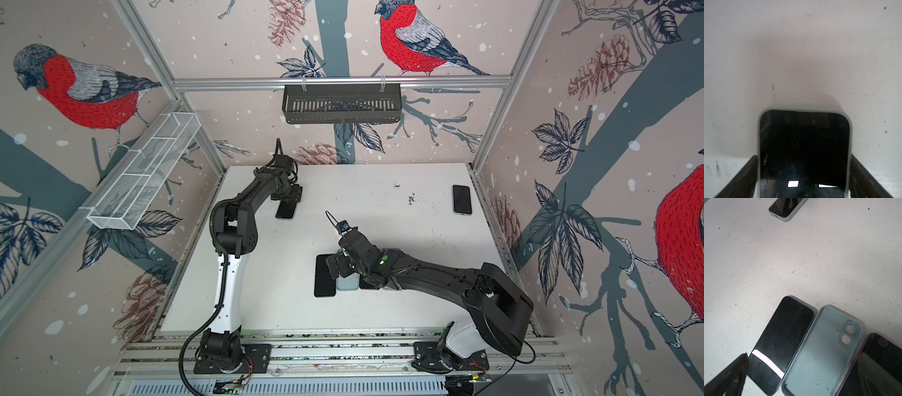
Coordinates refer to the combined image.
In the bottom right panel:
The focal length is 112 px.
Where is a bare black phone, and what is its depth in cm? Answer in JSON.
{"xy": [785, 340], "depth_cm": 19.5}
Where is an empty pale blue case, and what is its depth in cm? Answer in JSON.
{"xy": [820, 352], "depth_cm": 18.6}
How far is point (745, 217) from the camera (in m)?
0.328
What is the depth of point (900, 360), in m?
0.158
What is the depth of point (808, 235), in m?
0.266
